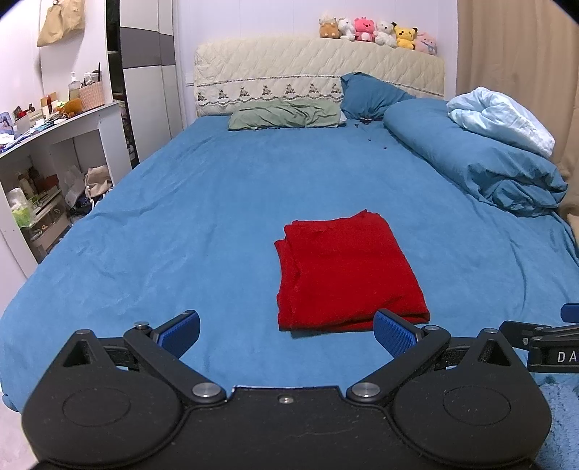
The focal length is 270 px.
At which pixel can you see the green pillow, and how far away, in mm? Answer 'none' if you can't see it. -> (286, 116), 1302 millimetres
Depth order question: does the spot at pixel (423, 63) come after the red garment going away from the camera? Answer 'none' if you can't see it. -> Yes.
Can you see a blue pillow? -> Yes.
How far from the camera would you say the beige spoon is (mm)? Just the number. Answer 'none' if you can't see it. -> none
